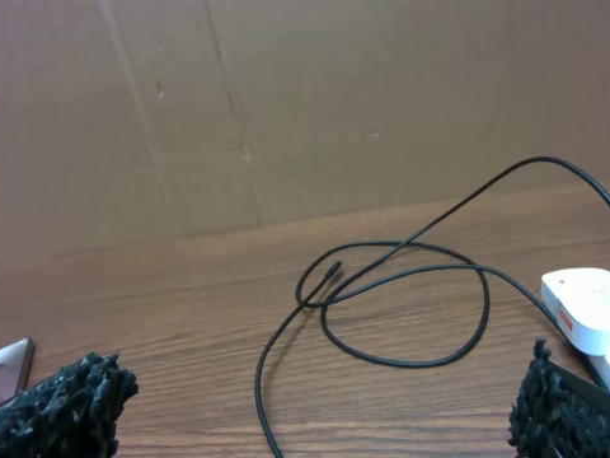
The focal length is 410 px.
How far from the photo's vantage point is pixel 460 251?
1.532 ft

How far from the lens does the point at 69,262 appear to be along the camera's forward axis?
2.276ft

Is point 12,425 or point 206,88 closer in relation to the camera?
point 12,425

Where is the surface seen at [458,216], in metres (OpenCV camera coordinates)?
(0.205, -0.016, 0.542)

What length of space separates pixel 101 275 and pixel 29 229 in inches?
8.13

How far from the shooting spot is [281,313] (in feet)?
1.431

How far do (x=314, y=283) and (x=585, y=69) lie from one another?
1.484 ft

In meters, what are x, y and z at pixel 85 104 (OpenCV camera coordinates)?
(-0.322, -0.183, 0.620)

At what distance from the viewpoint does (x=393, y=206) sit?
616 mm

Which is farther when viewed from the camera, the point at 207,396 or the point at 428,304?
the point at 428,304

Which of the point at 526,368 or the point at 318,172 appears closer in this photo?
the point at 526,368

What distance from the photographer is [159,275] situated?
581mm

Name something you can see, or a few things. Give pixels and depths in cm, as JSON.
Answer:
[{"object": "charger", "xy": [608, 318], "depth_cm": 26.8}, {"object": "brown cardboard wall", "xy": [301, 115], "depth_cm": 59.0}]

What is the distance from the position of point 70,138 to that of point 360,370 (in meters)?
0.568

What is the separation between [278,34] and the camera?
1.799ft

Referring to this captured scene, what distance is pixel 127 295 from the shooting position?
54.7cm

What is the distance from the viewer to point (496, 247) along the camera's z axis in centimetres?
45.8

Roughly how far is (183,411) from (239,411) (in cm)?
5.0
